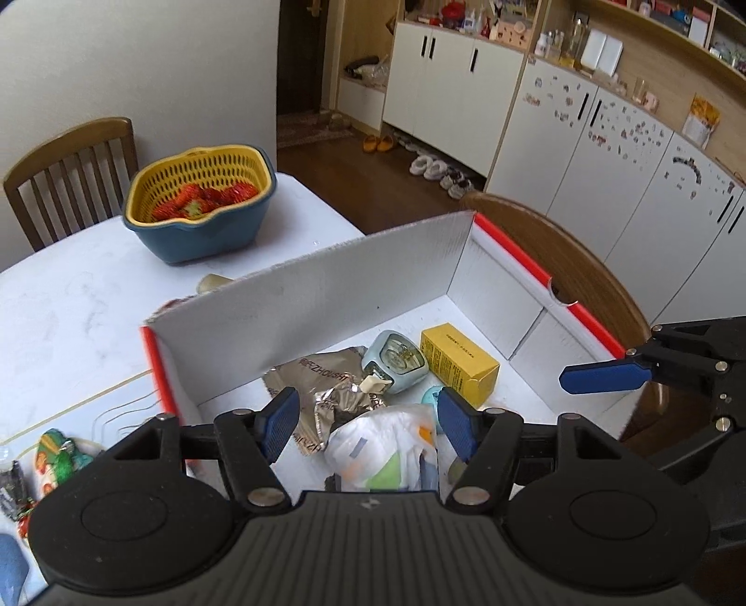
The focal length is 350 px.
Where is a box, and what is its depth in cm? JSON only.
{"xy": [457, 361], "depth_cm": 26.4}
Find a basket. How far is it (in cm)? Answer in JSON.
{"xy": [229, 228], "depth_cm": 33.6}
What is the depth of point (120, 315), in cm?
30.6
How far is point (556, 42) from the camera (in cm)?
121.5
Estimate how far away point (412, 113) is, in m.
2.103
